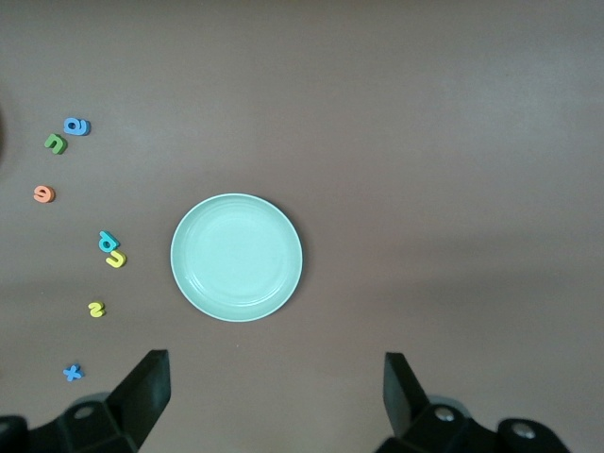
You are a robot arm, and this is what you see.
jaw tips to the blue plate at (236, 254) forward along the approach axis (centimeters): 41
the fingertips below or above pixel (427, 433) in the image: above
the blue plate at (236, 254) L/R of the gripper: left
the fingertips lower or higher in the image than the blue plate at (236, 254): lower
